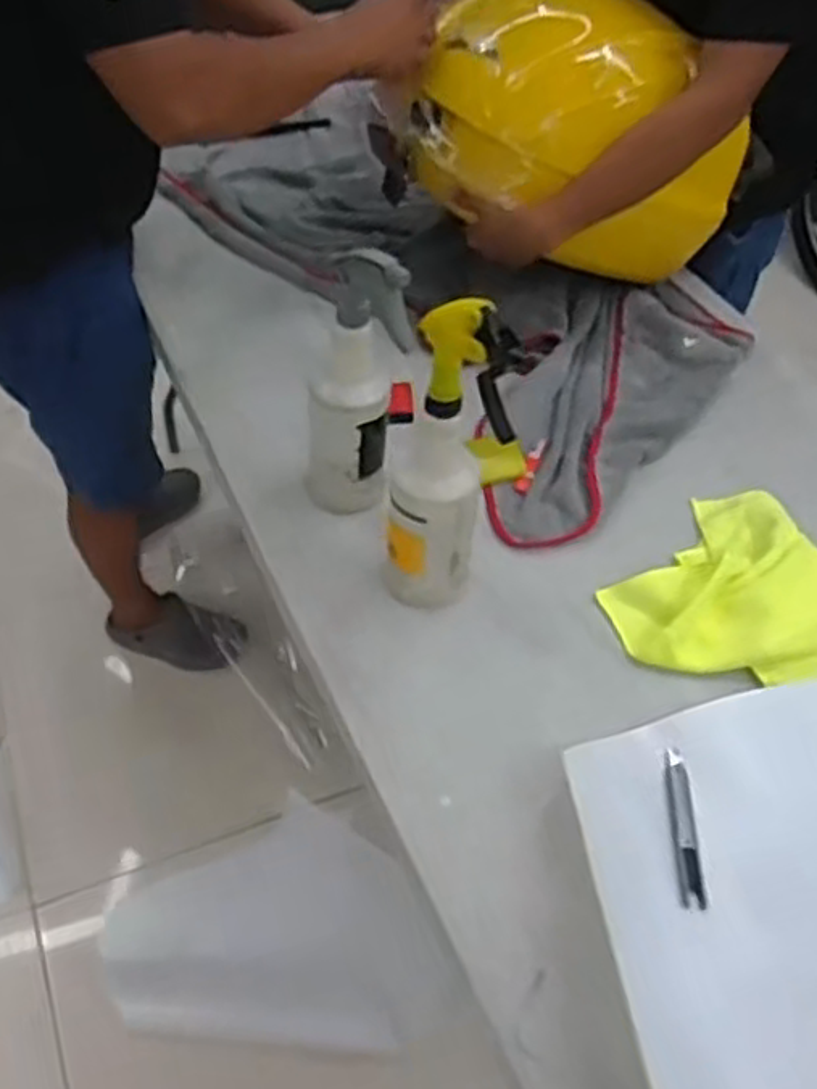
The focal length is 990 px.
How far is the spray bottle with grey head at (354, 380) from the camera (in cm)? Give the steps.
Endpoints: (385, 252), (330, 512)
Real span ≈ 26.6 cm
Span in pixels = sqrt((385 - 330)^2 + (512 - 252)^2) = 266 px
Depth = focal length * real span / span in pixels = 990 * 26.6 / 266 = 99.0 cm
